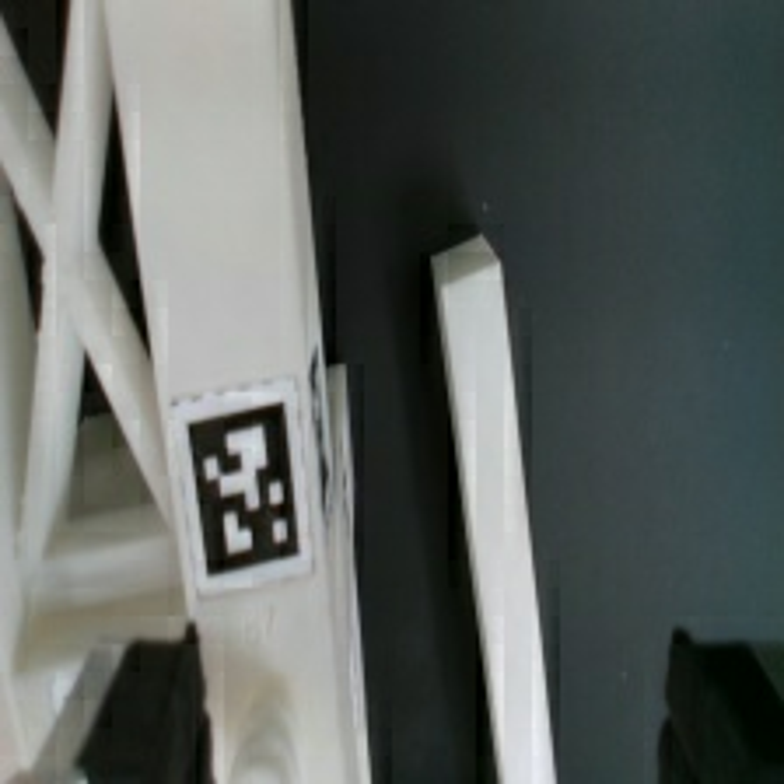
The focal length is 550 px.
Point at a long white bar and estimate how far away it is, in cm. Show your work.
Location: (470, 278)
Edges: (468, 516), (527, 509)
Size in pixels = √((527 - 468)² + (516 - 509)²) = 59 px
Real size ≈ 2.1 cm
Distance from the camera = focal length × real size / size in pixels = 550 × 2.1 / 59 = 19.6 cm
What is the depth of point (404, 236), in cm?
20.5
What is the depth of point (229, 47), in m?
0.102
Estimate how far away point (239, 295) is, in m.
0.107
